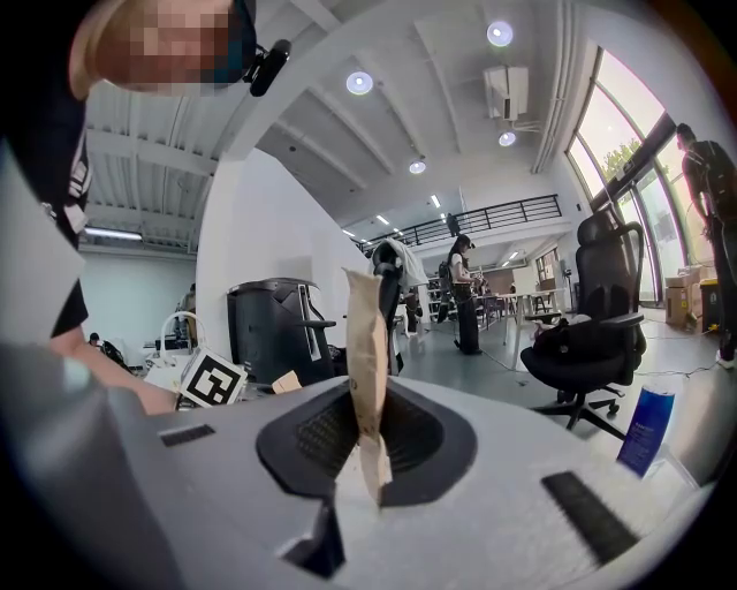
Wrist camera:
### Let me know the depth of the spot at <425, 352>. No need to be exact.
2.7m

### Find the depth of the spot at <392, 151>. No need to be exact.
5.1m

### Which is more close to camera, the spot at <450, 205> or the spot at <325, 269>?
the spot at <325, 269>

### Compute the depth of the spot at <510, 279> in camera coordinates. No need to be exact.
5.6m

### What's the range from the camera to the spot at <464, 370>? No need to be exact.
1.7m

